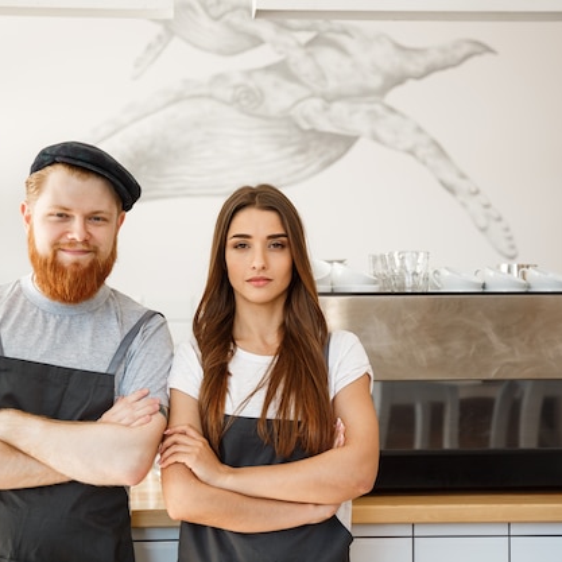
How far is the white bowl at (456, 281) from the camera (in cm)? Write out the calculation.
Edges: (430, 282), (483, 283)
True size ≈ 13.6 cm
Apparent size = √((483 − 430)² + (283 − 282)²) = 53 px
Focal length ≈ 950 px
Distance = focal length × true size / apparent size = 950 × 13.6 / 53 = 243.8 cm
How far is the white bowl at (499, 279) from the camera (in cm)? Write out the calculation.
Edges: (481, 281), (525, 281)
True size ≈ 11.4 cm
Apparent size = 525 − 481 = 44 px
Distance = focal length × true size / apparent size = 950 × 11.4 / 44 = 246.1 cm
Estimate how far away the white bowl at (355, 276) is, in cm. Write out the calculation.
Edges: (332, 281), (378, 284)
True size ≈ 11.8 cm
Apparent size = √((378 − 332)² + (284 − 281)²) = 46 px
Distance = focal length × true size / apparent size = 950 × 11.8 / 46 = 243.7 cm
